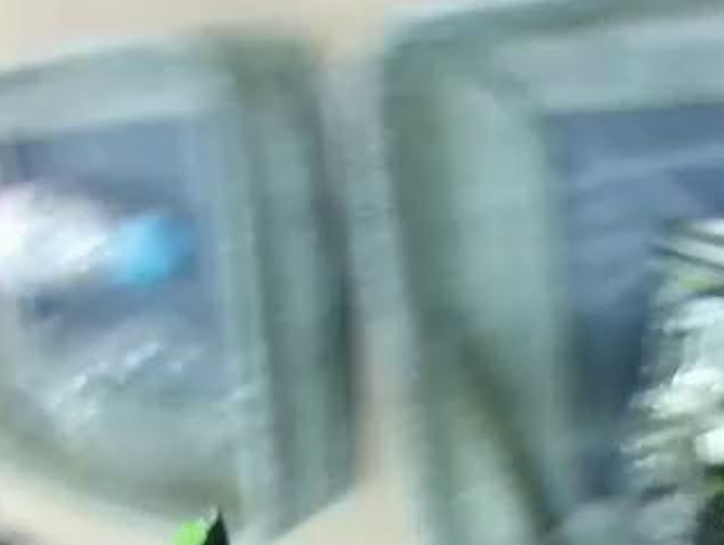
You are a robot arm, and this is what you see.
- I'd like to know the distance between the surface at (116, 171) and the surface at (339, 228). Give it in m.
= 0.149
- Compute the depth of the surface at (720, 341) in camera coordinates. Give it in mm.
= 249
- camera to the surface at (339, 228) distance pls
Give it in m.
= 0.361
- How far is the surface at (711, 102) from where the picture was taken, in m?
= 0.273
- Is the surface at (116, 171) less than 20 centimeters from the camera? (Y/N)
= N.
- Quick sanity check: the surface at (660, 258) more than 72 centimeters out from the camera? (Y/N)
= N.
